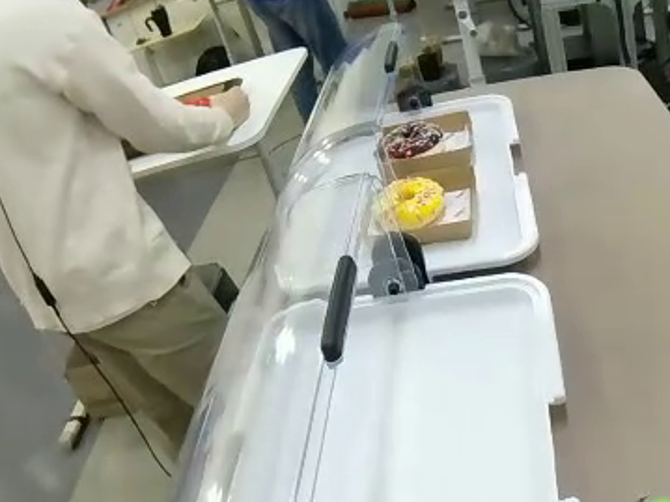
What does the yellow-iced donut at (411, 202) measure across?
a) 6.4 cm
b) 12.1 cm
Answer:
a
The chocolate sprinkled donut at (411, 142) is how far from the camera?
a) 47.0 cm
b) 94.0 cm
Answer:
b
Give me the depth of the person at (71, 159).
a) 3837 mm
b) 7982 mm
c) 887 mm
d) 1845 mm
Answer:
c
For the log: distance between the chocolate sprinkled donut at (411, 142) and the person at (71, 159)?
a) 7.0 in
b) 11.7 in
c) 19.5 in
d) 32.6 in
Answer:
c
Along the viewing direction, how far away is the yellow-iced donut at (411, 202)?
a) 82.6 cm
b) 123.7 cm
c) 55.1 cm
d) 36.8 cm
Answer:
a
